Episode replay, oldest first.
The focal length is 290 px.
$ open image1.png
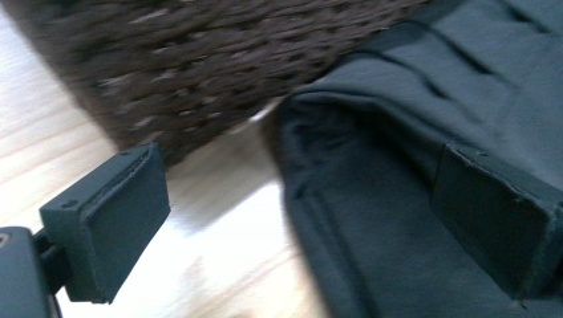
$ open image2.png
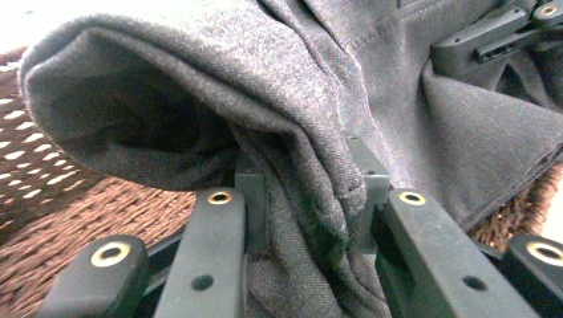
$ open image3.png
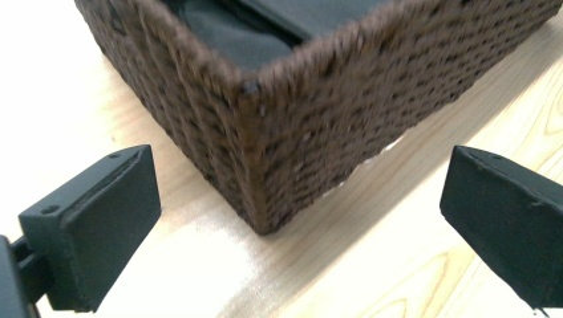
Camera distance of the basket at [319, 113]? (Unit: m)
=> 0.111 m
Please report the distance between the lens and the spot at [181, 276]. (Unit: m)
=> 0.165 m
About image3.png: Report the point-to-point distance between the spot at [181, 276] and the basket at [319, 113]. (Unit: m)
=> 0.124 m
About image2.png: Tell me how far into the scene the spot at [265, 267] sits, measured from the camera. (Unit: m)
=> 0.087 m
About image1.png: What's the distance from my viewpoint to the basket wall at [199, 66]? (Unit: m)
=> 0.107 m
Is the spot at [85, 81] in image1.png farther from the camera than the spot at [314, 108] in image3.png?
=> No
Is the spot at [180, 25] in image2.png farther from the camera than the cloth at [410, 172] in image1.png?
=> No
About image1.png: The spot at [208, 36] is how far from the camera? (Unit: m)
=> 0.099 m
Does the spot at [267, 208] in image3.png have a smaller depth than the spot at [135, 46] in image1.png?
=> No
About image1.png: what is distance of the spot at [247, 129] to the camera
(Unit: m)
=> 0.161 m
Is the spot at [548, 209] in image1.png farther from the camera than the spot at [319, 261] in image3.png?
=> No
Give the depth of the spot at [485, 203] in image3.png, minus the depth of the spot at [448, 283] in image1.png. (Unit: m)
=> -0.059 m
